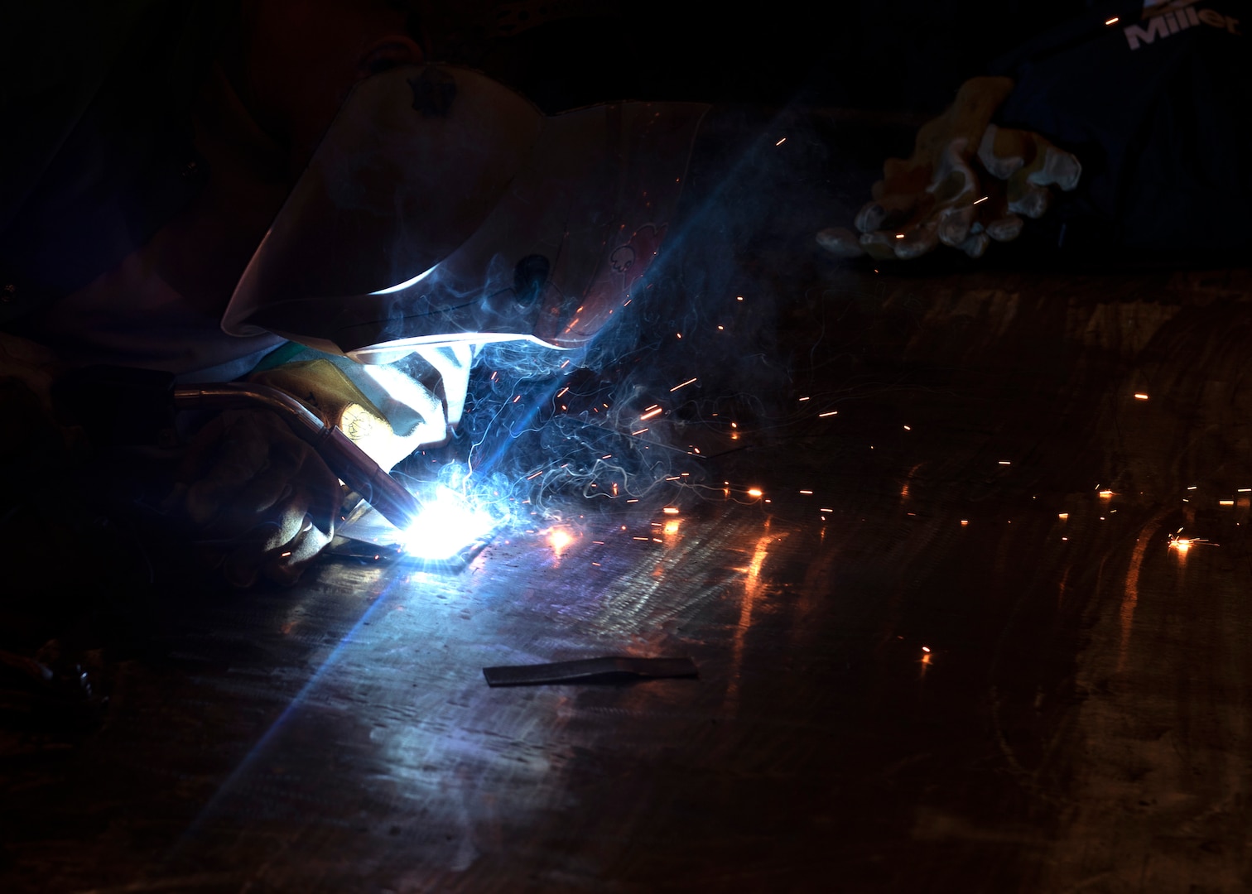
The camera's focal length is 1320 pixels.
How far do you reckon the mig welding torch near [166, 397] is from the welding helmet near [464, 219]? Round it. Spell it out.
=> Twenty-two centimetres
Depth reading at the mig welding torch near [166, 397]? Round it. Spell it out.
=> Eighty-one centimetres
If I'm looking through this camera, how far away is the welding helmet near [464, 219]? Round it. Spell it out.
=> Seventy-seven centimetres
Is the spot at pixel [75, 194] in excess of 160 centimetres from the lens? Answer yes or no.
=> No
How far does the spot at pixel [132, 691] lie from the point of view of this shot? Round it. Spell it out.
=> Seventy-eight centimetres
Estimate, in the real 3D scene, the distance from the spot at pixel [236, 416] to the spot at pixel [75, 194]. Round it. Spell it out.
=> Seventeen centimetres
